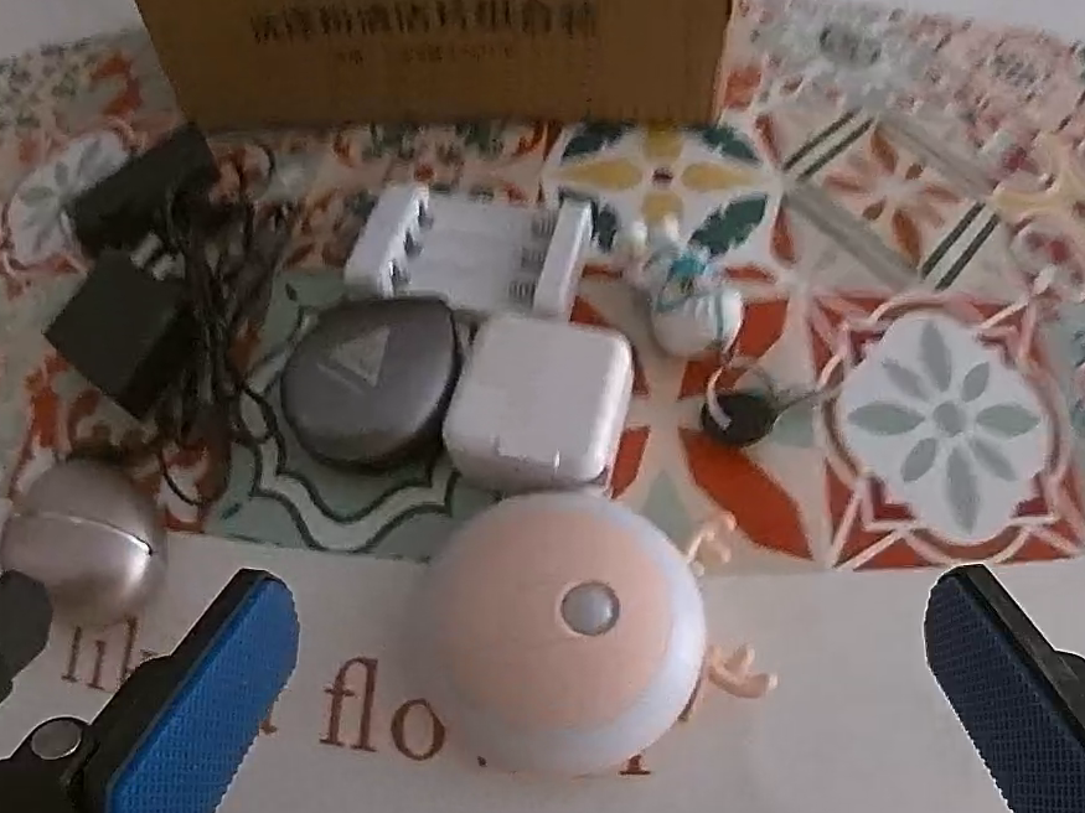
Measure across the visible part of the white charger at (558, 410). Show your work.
Real size ≈ 4.6 cm
Opposite edges: (455, 390), (623, 424)
Size in the image = sqrt((623 - 455)^2 + (424 - 390)^2) = 171 px
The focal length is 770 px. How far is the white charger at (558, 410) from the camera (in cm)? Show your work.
Depth = focal length * real size / size in the image = 770 * 4.6 / 171 = 20.7 cm
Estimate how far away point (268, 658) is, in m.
0.098
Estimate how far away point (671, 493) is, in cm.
21.6
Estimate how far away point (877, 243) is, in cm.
26.7
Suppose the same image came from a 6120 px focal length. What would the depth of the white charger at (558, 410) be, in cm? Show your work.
Depth = focal length * real size / size in the image = 6120 * 4.6 / 171 = 164.6 cm
